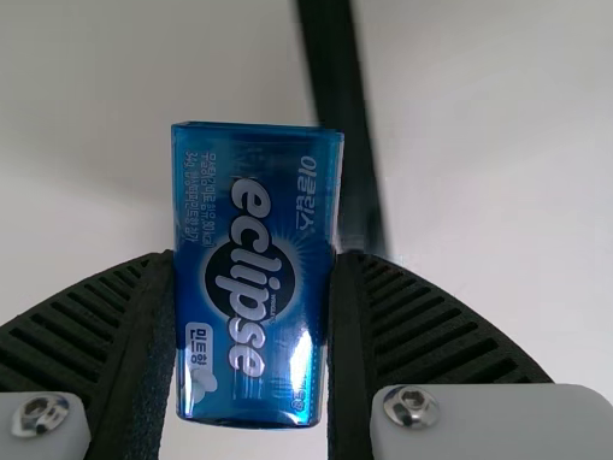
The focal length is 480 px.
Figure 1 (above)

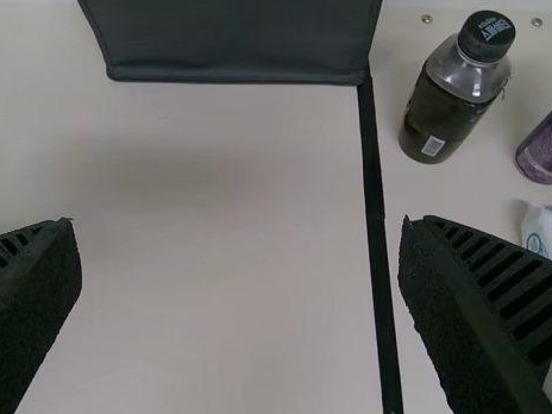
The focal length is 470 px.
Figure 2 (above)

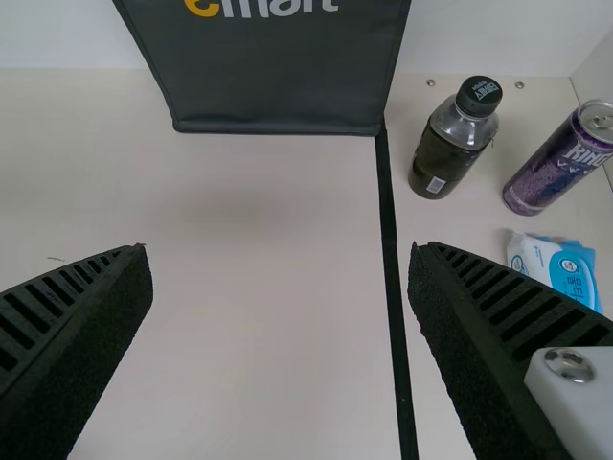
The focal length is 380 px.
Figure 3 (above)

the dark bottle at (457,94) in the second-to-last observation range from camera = 398 millimetres
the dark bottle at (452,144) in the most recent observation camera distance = 401 millimetres
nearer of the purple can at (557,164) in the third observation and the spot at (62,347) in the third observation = The spot at (62,347) in the third observation
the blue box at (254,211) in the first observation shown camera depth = 103 millimetres
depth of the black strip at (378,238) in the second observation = 466 millimetres
